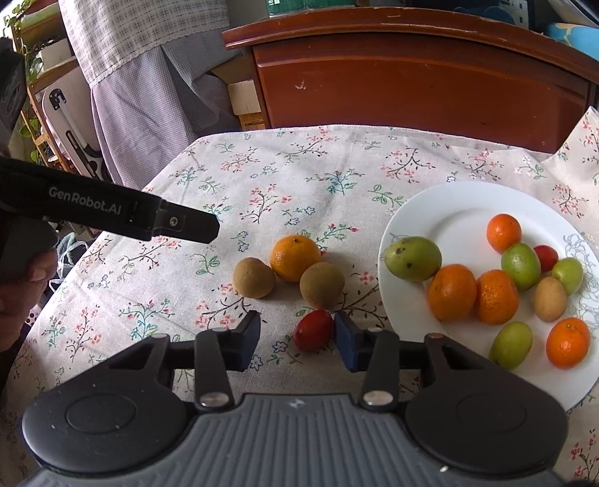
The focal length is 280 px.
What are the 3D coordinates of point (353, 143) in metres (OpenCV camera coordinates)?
(0.068, -0.127, 0.304)

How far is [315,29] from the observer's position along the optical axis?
23.7 cm

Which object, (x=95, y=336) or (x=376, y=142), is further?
(x=376, y=142)

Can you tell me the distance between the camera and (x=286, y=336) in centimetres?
17.0

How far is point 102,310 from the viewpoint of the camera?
209mm

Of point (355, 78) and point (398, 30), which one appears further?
point (355, 78)

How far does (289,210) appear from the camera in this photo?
0.820 ft

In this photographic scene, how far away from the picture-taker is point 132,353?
0.072 metres

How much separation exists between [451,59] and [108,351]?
16.96 inches

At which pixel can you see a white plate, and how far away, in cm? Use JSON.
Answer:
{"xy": [442, 210], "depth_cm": 20.5}

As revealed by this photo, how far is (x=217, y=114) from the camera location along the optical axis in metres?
0.522

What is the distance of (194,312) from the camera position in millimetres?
196

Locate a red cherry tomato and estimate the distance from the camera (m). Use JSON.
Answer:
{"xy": [313, 330], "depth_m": 0.148}

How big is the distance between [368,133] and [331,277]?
227mm

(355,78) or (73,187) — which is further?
(355,78)

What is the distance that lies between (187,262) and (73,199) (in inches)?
5.88

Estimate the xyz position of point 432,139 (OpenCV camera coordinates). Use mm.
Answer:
(167, -136, 290)

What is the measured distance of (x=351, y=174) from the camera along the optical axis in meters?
0.275

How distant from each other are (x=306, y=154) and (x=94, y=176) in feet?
2.338
